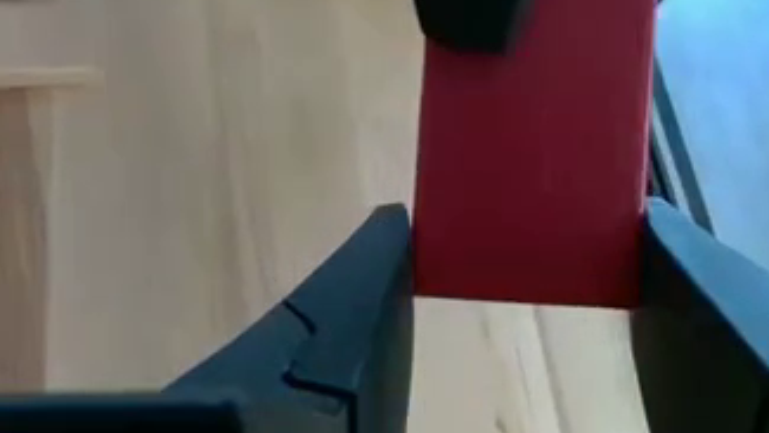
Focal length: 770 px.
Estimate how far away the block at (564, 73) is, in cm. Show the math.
Actual size ≈ 3.0 cm
Opposite edges: (425, 65), (652, 79)
Size in pixels = sqrt((652 - 425)^2 + (79 - 65)^2) = 227 px
Distance = focal length * actual size / size in pixels = 770 * 3.0 / 227 = 10.2 cm
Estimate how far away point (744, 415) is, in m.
0.066
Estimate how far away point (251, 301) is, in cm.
30.9
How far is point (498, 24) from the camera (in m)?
0.093
